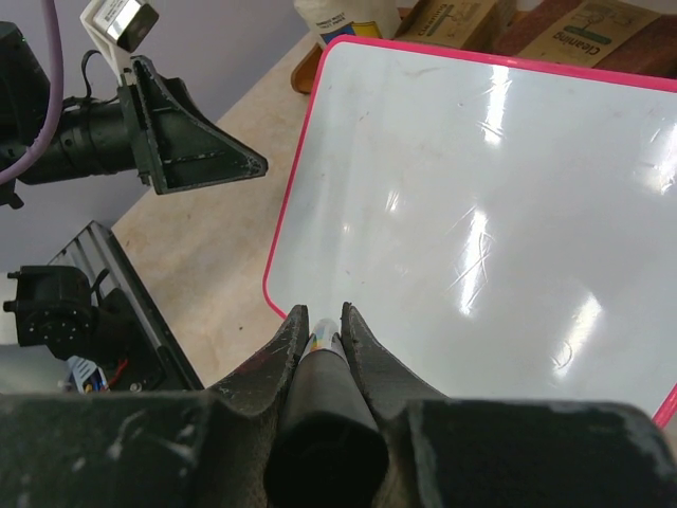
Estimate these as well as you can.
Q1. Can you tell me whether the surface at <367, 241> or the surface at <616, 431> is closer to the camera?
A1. surface at <616, 431>

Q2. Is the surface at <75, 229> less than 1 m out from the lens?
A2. yes

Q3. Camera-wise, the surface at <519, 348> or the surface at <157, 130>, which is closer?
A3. surface at <519, 348>

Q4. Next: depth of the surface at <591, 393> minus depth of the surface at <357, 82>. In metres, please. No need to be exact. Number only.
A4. -0.12

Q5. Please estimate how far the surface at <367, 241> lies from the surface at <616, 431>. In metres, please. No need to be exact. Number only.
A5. 0.32

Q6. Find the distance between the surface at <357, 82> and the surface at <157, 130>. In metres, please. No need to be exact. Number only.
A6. 0.17

